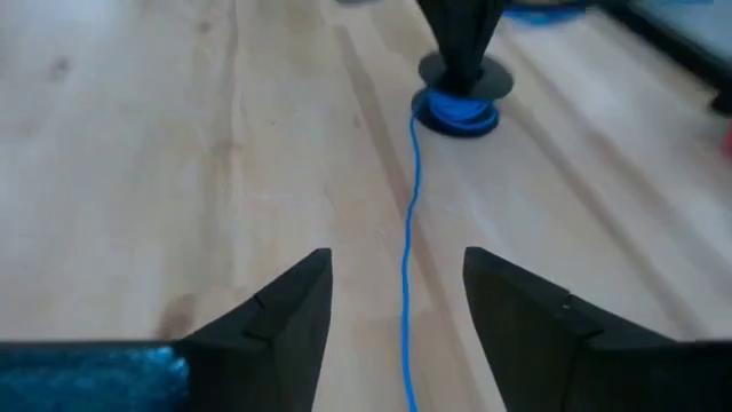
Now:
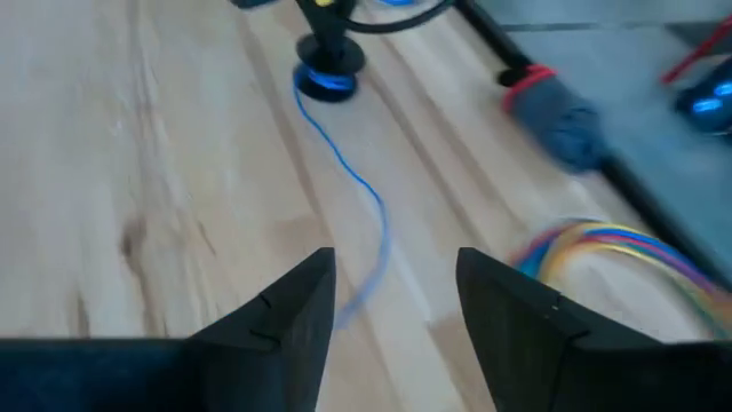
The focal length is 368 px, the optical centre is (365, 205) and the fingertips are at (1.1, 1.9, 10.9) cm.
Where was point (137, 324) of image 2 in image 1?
out of view
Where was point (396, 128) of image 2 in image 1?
[552, 172]
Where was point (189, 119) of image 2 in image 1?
[273, 161]
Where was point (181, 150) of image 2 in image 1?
[257, 203]
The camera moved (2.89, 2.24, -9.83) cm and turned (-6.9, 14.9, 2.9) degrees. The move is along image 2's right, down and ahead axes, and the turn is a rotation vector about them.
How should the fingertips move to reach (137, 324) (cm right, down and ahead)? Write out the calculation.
Match in image 1: out of view, so can't triangulate
Estimated depth ≈ 21.4 cm
Right of the camera ≈ -13.4 cm
Down from the camera ≈ 7.0 cm
Offset = (right, down, depth) - fingertips = (-13.4, 7.0, 21.4) - (1.1, 1.9, 10.9) = (-14.5, 5.1, 10.5) cm
If I closed now, would that point be between the fingertips? no
